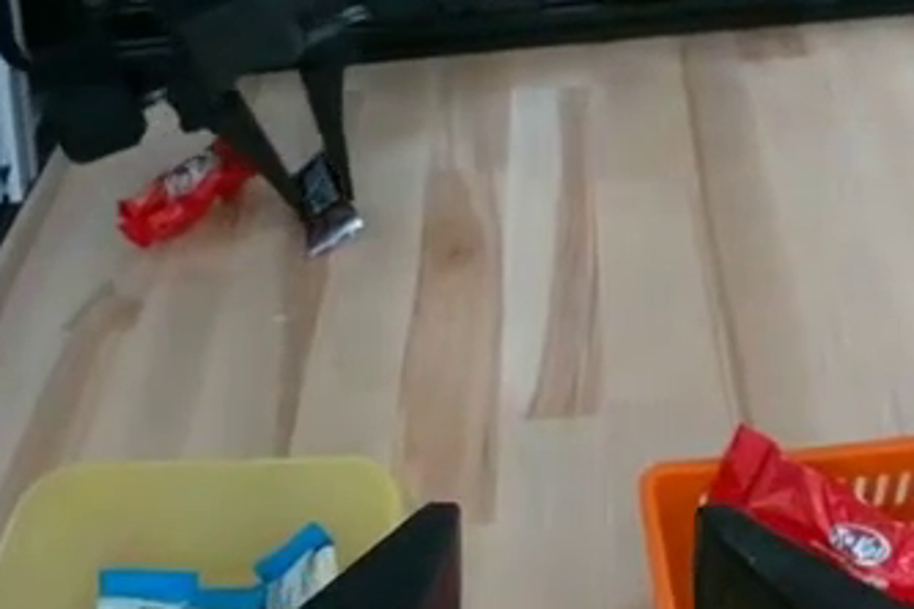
The distance from the fingertips to the red candy at (x=179, y=196) is 40.5 centimeters.
